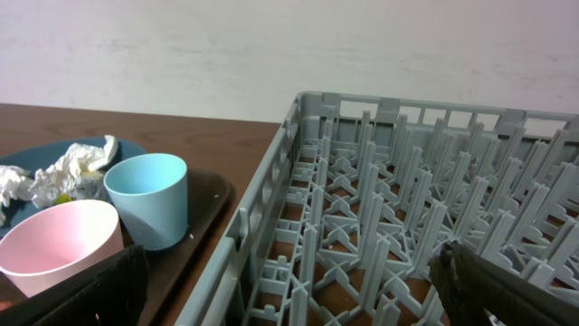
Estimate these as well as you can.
the grey lattice plastic rack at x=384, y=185 lateral offset from jaws - right: 13 centimeters
sensor-to-grey lattice plastic rack distance - 40 centimeters
